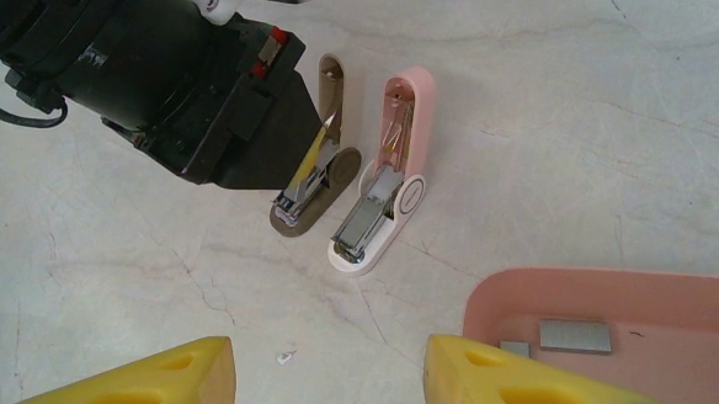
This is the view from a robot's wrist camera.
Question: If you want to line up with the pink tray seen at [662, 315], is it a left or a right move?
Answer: right

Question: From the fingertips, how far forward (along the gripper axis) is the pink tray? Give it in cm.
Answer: 8.1 cm

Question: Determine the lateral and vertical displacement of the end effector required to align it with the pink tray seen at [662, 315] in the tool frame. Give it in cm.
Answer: right: 13.6 cm, then down: 6.1 cm

